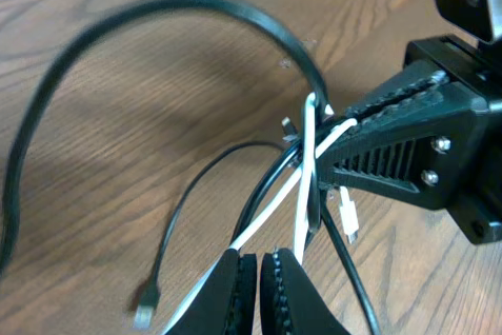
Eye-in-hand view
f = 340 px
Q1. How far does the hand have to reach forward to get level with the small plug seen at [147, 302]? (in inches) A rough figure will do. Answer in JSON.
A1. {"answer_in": 5}

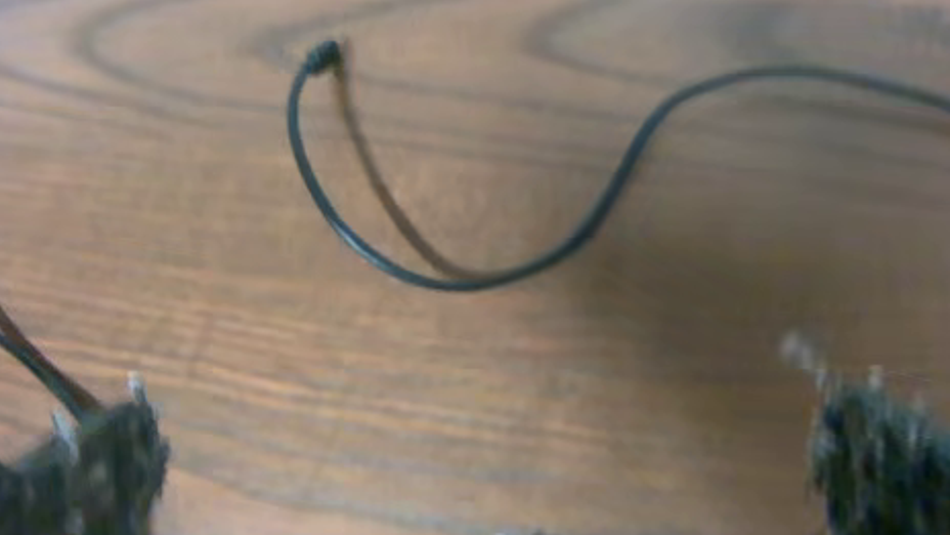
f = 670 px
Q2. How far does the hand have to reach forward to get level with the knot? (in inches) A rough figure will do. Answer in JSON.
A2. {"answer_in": 10}

